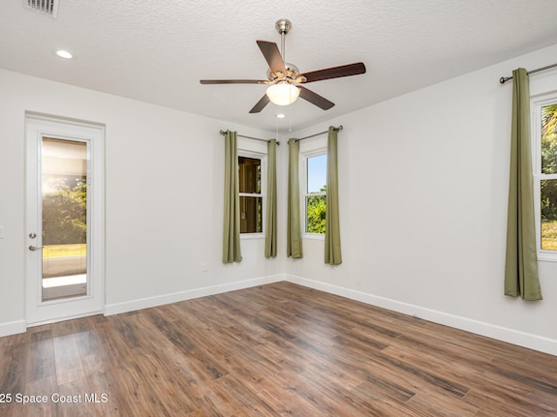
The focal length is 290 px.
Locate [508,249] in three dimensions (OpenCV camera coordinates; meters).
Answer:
(2.24, 0.40, 2.75)

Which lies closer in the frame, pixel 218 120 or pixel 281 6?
pixel 281 6

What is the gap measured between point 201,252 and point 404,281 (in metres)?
2.99

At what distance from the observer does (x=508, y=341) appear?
2.82 meters

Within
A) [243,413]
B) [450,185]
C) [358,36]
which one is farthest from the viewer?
[450,185]

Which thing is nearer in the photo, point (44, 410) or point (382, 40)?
point (44, 410)

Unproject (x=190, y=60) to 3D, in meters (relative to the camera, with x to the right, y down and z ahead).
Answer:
(-0.88, -1.48, 2.91)

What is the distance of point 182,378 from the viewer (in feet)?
7.60

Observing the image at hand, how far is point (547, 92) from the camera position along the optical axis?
8.66 feet

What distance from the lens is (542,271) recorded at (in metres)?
2.65

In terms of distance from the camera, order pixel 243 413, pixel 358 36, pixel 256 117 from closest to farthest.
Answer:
pixel 243 413
pixel 358 36
pixel 256 117

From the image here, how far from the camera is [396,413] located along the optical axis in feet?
6.14

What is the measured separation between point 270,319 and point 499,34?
369 centimetres

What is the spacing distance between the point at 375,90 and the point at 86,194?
3.91 m

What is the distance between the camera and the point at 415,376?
2284 millimetres

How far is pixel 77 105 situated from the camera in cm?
359

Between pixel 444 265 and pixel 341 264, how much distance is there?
1561 mm

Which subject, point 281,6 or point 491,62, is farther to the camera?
point 491,62

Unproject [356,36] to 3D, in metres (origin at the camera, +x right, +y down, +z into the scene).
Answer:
(0.68, -1.50, 2.49)

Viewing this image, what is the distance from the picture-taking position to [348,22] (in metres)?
2.32

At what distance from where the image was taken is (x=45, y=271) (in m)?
3.51

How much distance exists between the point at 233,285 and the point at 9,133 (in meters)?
3.47

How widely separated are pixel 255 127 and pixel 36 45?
10.2 feet
